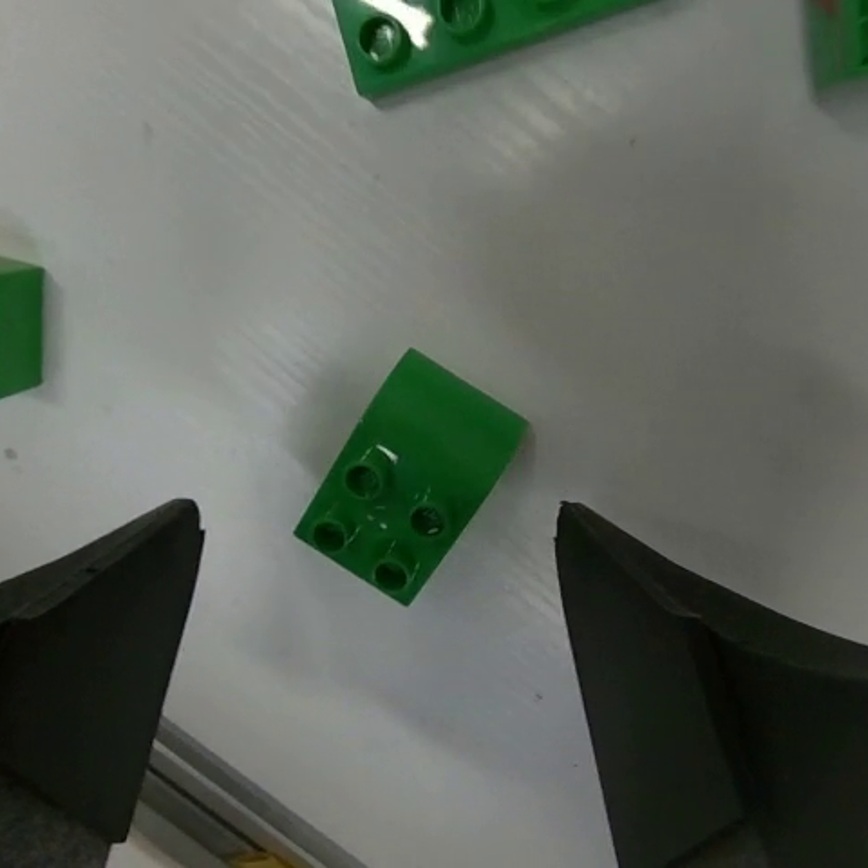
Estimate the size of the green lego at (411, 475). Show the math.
Physical size ~ 4.9 cm
Opposite edges: (351, 572), (469, 386)
Apparent size = sqrt((469 - 351)**2 + (572 - 386)**2) = 220 px
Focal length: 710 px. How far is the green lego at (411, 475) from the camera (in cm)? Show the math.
Distance from the camera = focal length * physical size / apparent size = 710 * 4.9 / 220 = 15.8 cm
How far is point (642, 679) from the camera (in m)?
0.09
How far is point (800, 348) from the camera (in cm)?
14.3
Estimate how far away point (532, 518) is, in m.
0.17
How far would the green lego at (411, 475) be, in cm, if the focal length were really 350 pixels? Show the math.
Distance from the camera = focal length * physical size / apparent size = 350 * 4.9 / 220 = 7.8 cm
